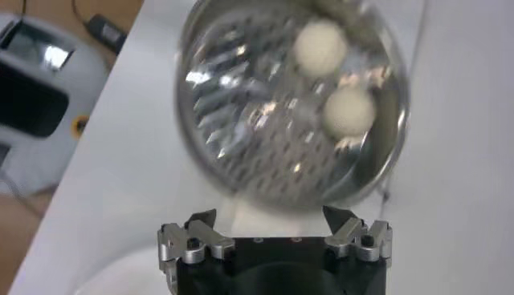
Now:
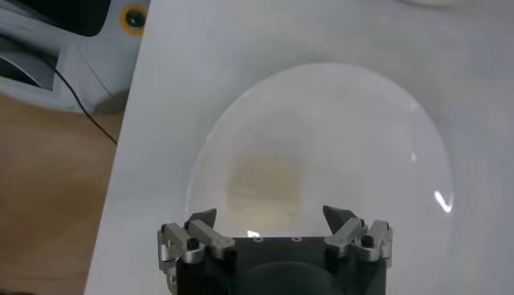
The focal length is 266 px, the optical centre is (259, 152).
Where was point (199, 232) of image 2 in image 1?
on the gripper
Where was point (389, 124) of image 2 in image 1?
hidden
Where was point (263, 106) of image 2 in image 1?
[119, 269]
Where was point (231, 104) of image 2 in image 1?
[99, 265]
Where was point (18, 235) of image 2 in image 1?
out of view
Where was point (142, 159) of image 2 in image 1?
out of view
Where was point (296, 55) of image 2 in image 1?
[153, 230]
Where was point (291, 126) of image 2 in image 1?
[140, 281]
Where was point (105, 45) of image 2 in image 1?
[53, 146]
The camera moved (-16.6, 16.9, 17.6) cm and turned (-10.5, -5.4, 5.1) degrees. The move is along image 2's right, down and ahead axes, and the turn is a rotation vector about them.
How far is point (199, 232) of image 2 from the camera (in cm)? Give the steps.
In image 1: it moves with the camera, so can't triangulate
Depth ≈ 16.5 cm
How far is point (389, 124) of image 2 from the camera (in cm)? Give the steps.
In image 1: hidden, so can't triangulate
Depth ≈ 30.8 cm
